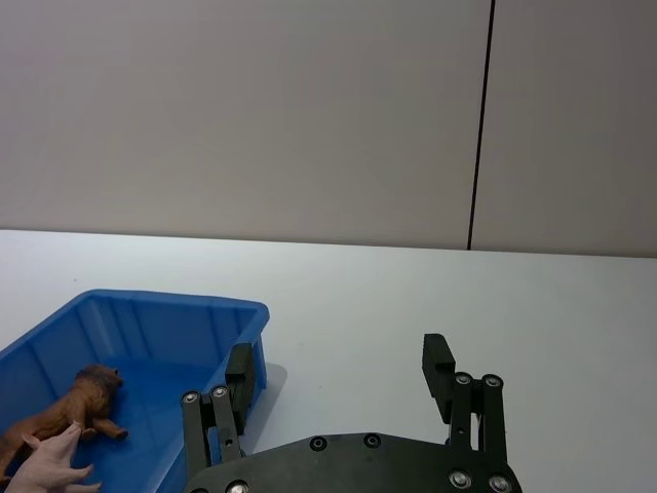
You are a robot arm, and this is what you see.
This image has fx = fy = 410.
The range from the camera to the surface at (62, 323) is 0.329 m.
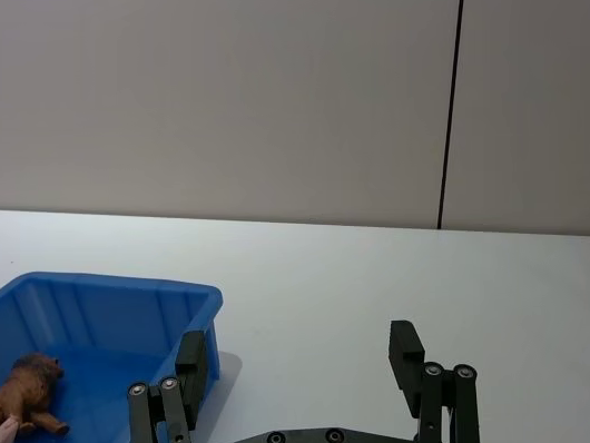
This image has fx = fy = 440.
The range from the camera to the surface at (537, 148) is 0.490 m.
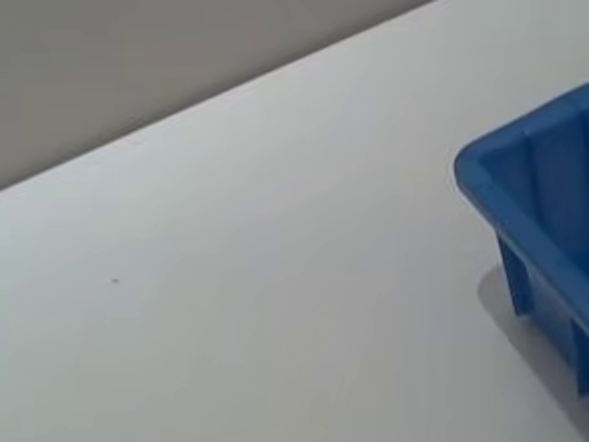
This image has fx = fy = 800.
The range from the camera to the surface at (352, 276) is 0.347 m.
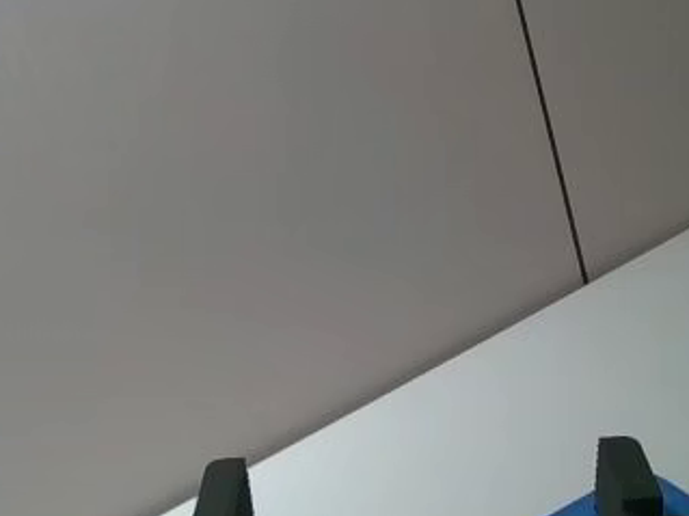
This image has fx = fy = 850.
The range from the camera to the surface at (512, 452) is 0.499 m.
